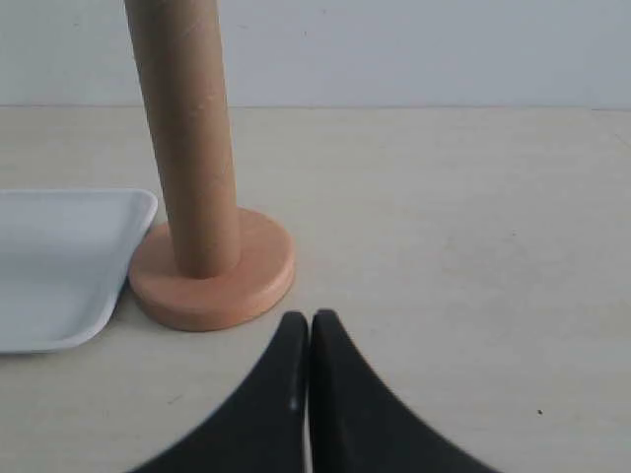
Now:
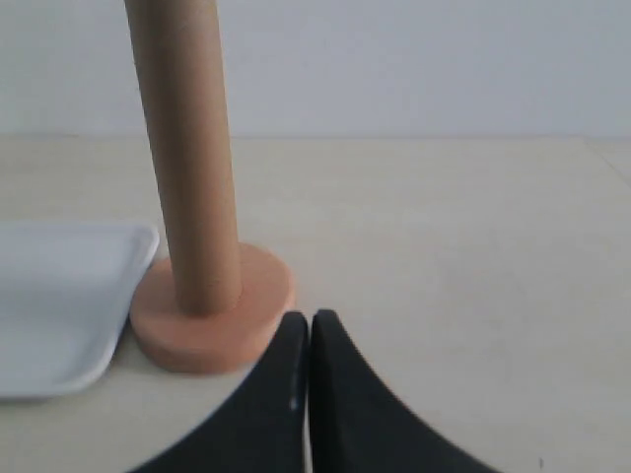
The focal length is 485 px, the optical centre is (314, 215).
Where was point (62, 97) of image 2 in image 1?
[58, 63]
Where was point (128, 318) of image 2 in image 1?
[127, 279]
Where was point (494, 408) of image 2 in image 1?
[489, 366]
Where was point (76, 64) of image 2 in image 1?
[72, 29]
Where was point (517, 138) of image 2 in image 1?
[517, 110]
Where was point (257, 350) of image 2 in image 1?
[256, 310]
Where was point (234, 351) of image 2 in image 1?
[233, 310]
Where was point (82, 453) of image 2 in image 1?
[82, 406]
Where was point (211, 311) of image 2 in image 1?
[210, 274]
